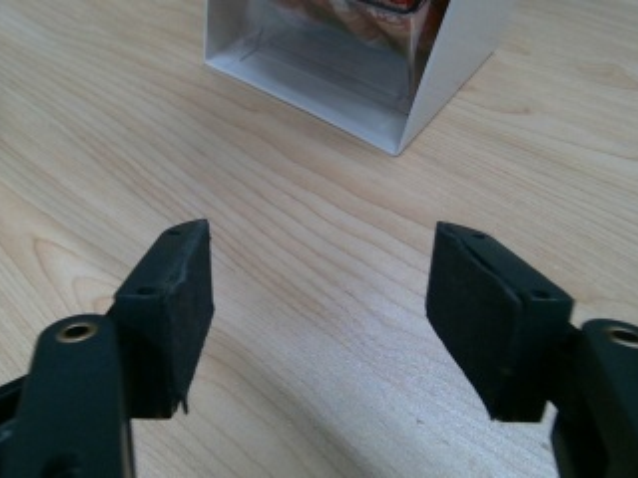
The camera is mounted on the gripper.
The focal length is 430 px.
- the spot at (214,455) camera depth: 13.7 cm
- closer to camera (the spot at (228,152) vs the spot at (383,427)): The spot at (383,427)
- distant one of the spot at (204,126), the spot at (383,239): The spot at (204,126)
- depth of the spot at (625,120): 25.0 cm
- the spot at (497,84) camera depth: 26.5 cm
- Euclidean distance the spot at (214,455) to the spot at (497,84): 24.8 cm
